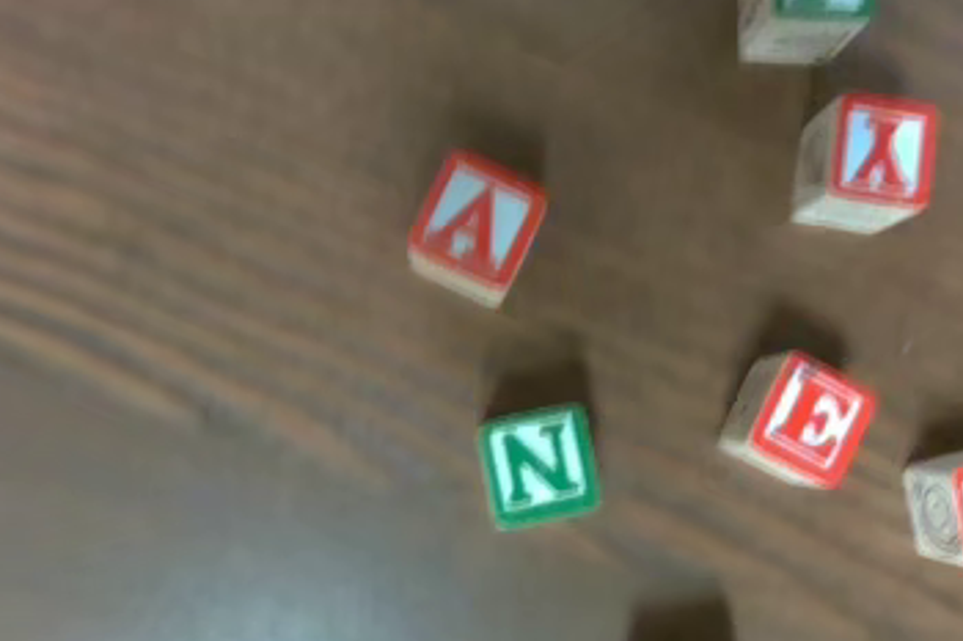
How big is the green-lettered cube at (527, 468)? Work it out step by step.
Physical size ≈ 3.0 cm
Edges: (485, 476), (593, 458)
Size in pixels = √((593 − 485)² + (476 − 458)²) = 109 px
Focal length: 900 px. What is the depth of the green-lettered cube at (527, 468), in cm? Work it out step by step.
Distance from the camera = focal length × physical size / size in pixels = 900 × 3.0 / 109 = 24.8 cm
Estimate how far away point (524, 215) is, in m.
0.244
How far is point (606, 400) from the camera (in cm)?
27.9
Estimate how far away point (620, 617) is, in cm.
28.1
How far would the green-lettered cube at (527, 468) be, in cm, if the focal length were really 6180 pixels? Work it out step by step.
Distance from the camera = focal length × physical size / size in pixels = 6180 × 3.0 / 109 = 170.1 cm
